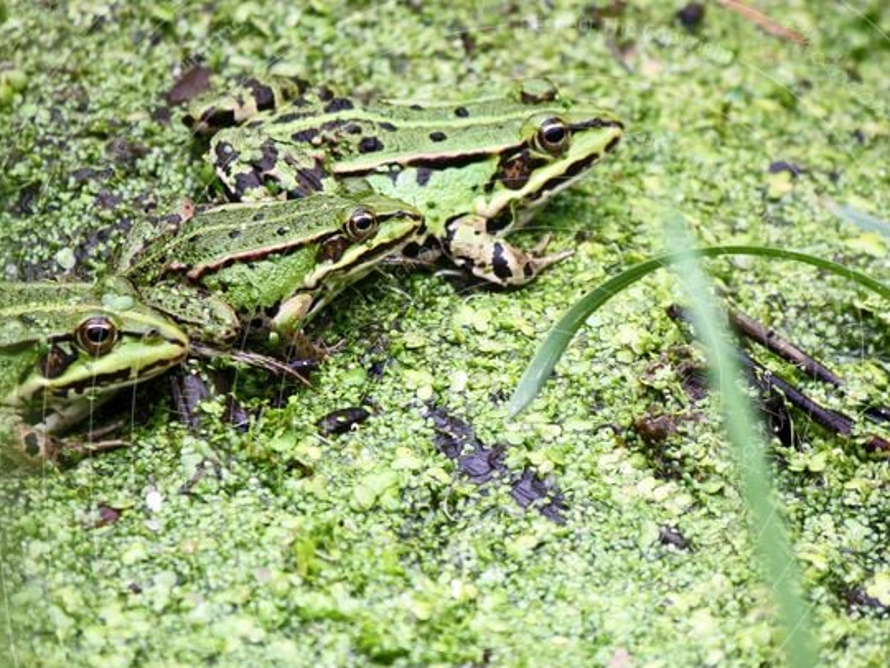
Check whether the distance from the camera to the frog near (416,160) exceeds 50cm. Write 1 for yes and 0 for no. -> 0
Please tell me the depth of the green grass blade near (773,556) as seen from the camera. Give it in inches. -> Its depth is about 9.8in.
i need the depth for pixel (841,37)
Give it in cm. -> 36.8cm from the camera.
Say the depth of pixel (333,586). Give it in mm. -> Maybe 295mm.
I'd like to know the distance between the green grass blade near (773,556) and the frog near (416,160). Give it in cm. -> The distance is about 12.6cm.
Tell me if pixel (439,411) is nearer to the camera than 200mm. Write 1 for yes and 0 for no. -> 0
